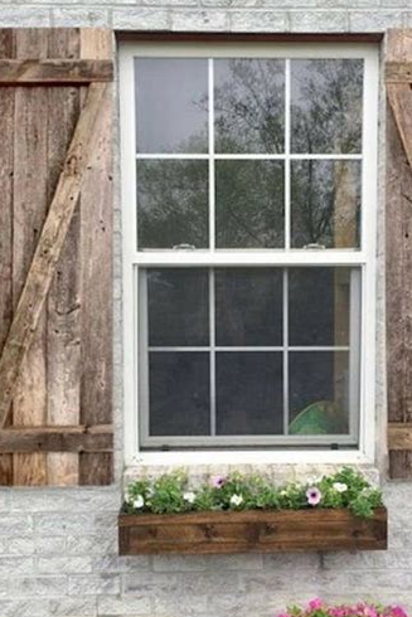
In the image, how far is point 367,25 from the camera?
303 centimetres

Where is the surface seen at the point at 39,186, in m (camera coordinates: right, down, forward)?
(-0.68, -0.49, 3.04)

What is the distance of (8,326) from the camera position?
3.03 meters

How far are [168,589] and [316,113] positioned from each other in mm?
2156

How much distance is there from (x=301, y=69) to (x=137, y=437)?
5.73ft

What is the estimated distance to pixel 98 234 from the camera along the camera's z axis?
118 inches

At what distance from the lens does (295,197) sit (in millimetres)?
3199

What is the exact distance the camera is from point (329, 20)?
9.92ft

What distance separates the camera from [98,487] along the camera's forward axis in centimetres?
309

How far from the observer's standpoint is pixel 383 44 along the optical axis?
120 inches

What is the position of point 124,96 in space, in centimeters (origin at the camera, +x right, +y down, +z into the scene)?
(-34, -90, 315)

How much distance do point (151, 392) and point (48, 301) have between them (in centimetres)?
60

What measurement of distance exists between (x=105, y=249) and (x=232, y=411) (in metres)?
0.90

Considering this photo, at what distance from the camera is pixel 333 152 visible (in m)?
3.19

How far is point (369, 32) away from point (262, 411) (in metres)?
1.66

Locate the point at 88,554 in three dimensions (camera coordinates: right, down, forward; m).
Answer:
(-0.50, 1.05, 3.11)

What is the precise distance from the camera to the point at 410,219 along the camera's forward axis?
3011mm

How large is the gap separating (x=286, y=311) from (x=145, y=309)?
618 mm
